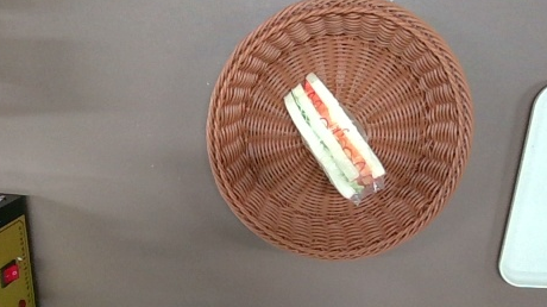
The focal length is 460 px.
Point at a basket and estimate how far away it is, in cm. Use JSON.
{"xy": [250, 164], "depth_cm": 56.8}
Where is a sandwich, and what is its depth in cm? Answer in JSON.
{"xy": [334, 139], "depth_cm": 47.6}
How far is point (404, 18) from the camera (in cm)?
46.5
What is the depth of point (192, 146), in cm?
57.8
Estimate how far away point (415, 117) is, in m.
0.542
